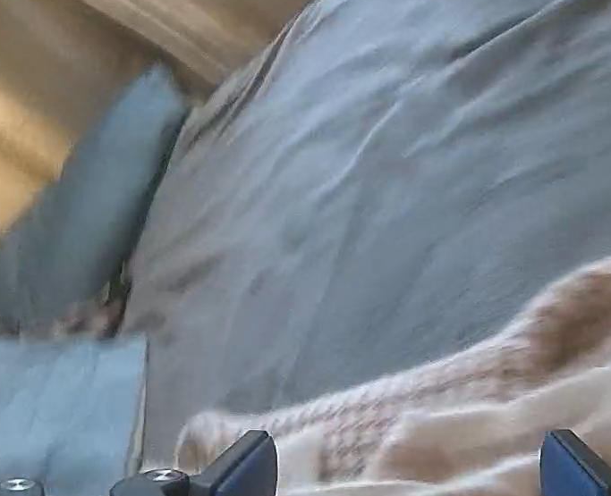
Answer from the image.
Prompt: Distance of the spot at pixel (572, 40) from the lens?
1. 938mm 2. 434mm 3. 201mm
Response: 2

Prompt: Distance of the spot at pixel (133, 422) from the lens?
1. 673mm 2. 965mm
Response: 1

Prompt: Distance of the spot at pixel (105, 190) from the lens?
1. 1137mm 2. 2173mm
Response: 1

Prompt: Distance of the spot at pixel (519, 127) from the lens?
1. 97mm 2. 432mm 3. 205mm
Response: 2

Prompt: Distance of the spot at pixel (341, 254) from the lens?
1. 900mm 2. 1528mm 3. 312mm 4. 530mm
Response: 4

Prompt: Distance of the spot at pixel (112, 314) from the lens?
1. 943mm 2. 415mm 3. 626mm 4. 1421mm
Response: 1

